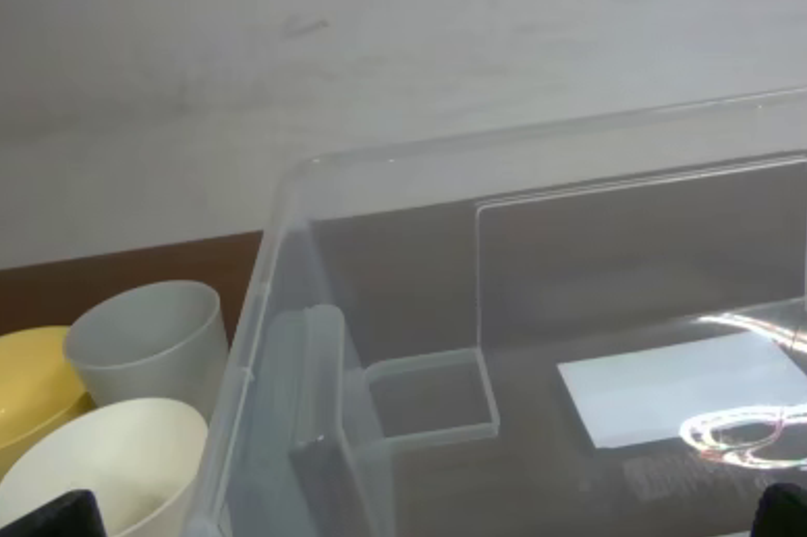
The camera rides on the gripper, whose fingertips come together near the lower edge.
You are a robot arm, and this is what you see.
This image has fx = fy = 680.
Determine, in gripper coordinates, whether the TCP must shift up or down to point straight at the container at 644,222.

down

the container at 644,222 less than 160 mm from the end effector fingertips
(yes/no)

no

